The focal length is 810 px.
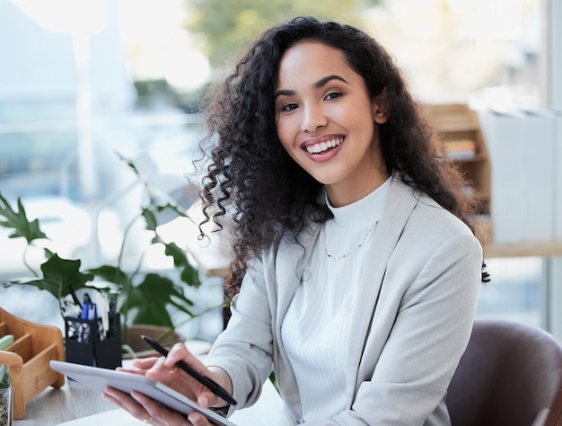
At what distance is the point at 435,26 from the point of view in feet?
10.2

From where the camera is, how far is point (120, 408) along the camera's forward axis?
1340 millimetres

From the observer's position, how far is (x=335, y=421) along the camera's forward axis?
124 cm

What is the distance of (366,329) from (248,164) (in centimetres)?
44

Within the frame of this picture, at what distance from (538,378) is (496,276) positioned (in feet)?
7.15

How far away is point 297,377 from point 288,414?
0.07 m

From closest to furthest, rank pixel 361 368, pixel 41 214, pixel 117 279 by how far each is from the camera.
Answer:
pixel 361 368 < pixel 117 279 < pixel 41 214

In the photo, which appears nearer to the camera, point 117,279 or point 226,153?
point 226,153

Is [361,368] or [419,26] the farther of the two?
[419,26]

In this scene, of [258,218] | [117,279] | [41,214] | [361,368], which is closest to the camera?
[361,368]

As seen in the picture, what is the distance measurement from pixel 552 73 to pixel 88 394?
2.30m

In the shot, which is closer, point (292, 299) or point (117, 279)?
point (292, 299)

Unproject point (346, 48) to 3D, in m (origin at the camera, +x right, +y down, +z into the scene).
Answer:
(0.11, -0.29, 1.41)

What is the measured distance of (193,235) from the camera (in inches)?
98.7

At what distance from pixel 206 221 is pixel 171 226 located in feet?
3.04

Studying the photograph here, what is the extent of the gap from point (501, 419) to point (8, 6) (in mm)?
2317

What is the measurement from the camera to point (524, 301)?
3381 mm

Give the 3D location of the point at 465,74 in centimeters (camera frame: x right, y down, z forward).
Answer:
(73, -55, 318)

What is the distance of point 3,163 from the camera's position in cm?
296

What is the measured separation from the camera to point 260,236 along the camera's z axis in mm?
1563

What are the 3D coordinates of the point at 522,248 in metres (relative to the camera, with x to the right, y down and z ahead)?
(0.79, 0.12, 2.64)

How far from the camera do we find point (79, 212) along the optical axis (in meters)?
3.07

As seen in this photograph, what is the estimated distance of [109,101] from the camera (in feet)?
9.85
